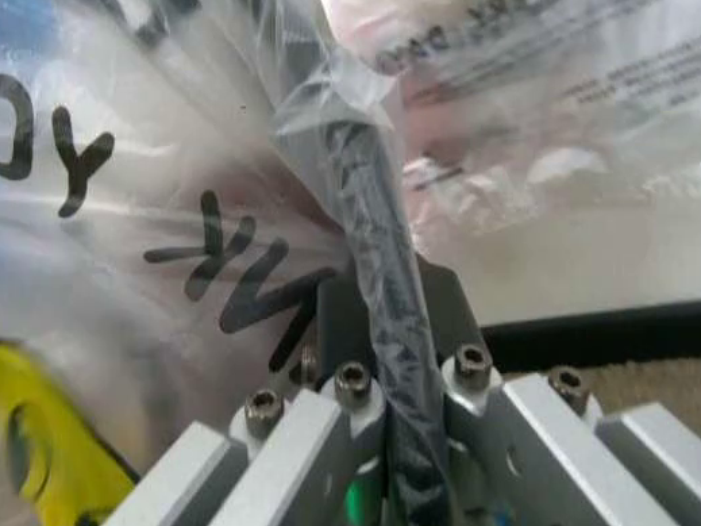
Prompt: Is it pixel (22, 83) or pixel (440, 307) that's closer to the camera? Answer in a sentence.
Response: Pixel (440, 307) is closer.

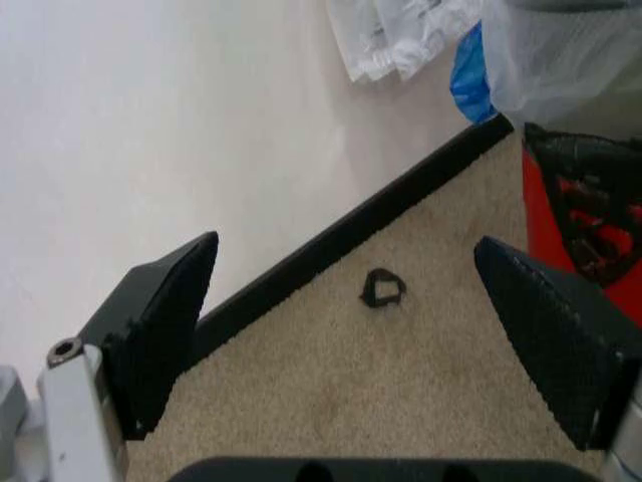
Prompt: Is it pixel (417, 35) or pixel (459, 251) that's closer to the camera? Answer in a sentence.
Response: Pixel (417, 35) is closer.

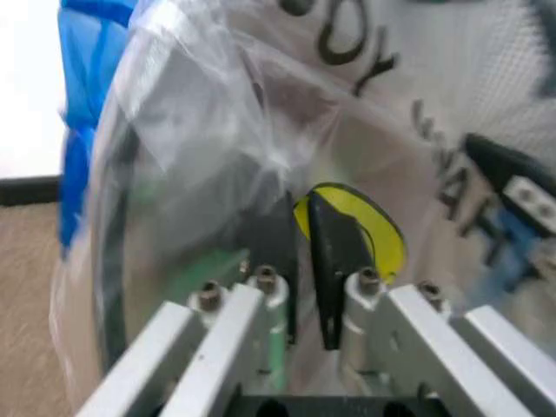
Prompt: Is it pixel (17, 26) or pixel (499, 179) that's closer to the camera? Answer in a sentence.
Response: Pixel (499, 179) is closer.

